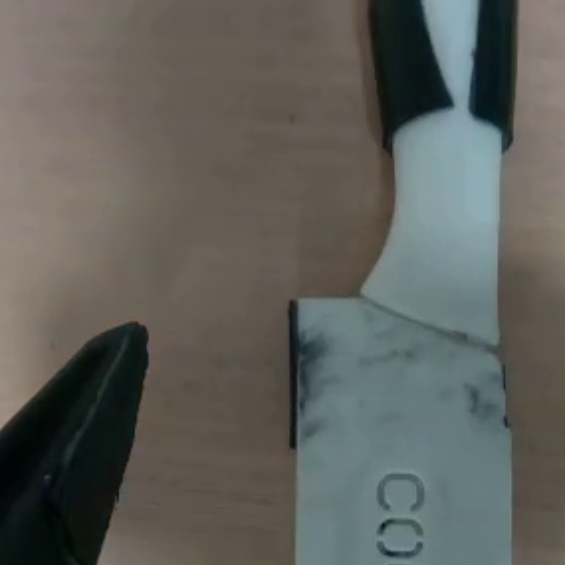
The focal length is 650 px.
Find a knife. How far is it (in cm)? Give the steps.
Pixel: (401, 423)
Edge pixels: (292, 348), (494, 350)
Apparent size = sqrt((494 - 292)**2 + (350 - 348)**2) = 202 px
True size ~ 4.3 cm
Distance = focal length * true size / apparent size = 650 * 4.3 / 202 = 13.8 cm
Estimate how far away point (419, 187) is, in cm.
14.6
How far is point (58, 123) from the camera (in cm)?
16.4
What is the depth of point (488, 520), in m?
0.13
